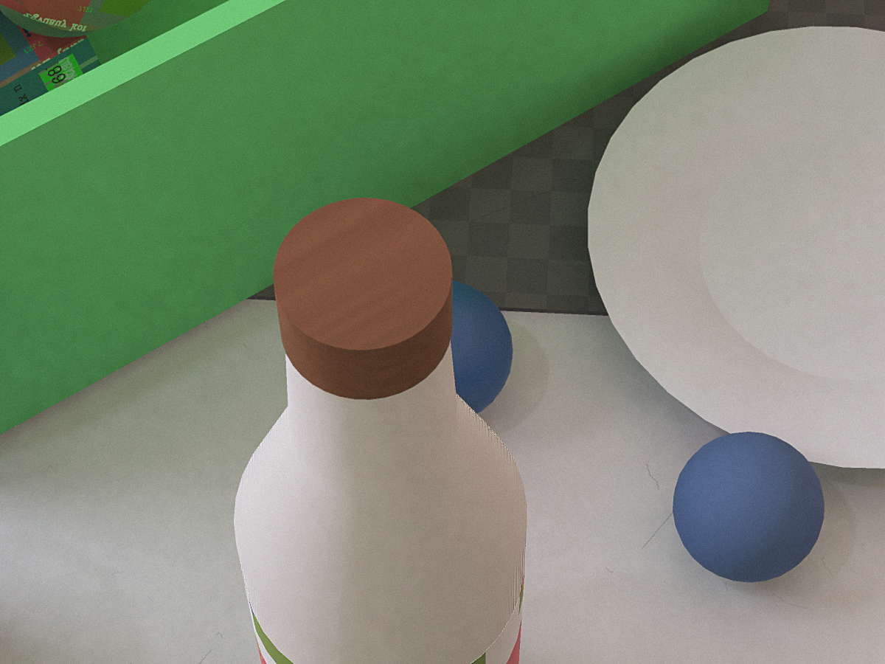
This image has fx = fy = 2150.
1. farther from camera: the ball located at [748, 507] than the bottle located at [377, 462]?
yes
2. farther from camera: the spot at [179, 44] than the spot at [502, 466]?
yes
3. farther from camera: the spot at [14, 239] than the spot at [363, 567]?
yes
